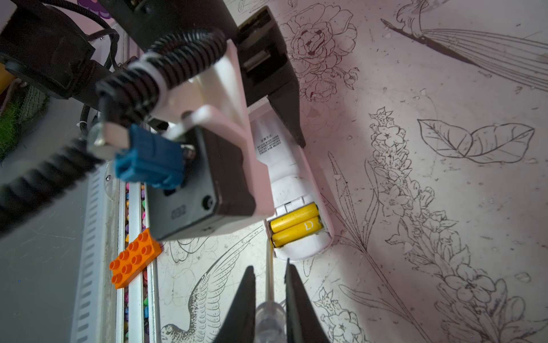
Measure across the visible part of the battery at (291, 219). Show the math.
Physical size ≈ 4.2 cm
Edges: (271, 228), (317, 208)
Apparent size = sqrt((317 - 271)^2 + (228 - 208)^2) = 50 px
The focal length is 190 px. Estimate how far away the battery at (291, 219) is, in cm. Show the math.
Depth = focal length * physical size / apparent size = 190 * 4.2 / 50 = 16.0 cm
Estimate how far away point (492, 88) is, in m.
0.150
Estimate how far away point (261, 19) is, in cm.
12.1
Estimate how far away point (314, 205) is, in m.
0.156
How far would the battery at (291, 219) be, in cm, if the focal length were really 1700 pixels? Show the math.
Depth = focal length * physical size / apparent size = 1700 * 4.2 / 50 = 142.8 cm
